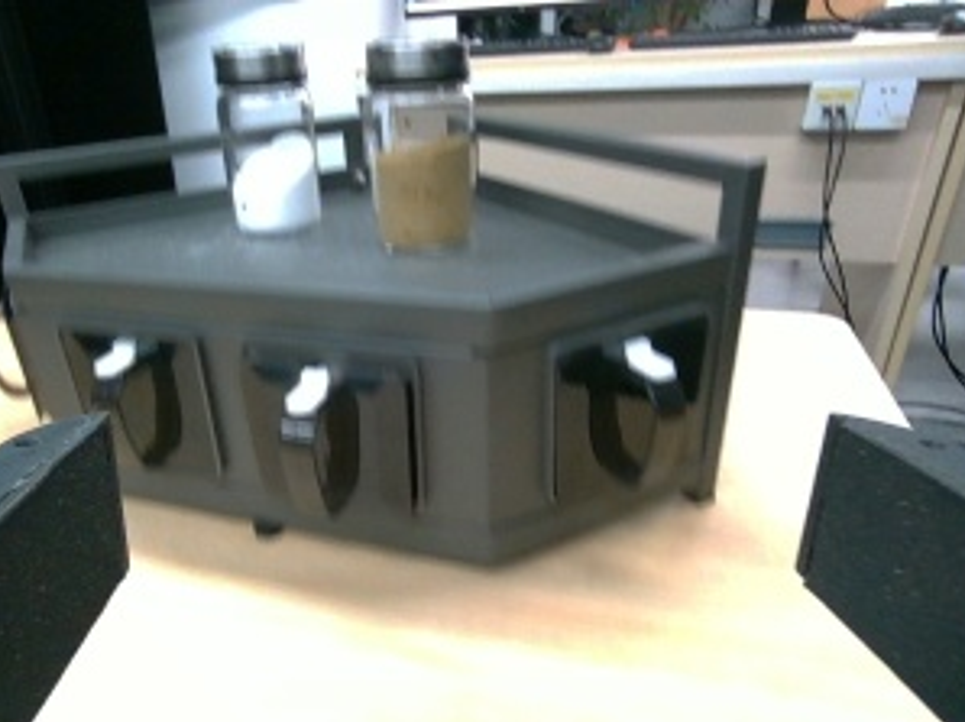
A gripper closing on the jar at (263,72) needs an opening of about 59 mm.
The camera is separated from the jar at (263,72) by 438 mm.
The estimated length of the jar at (263,72) is 112 mm.
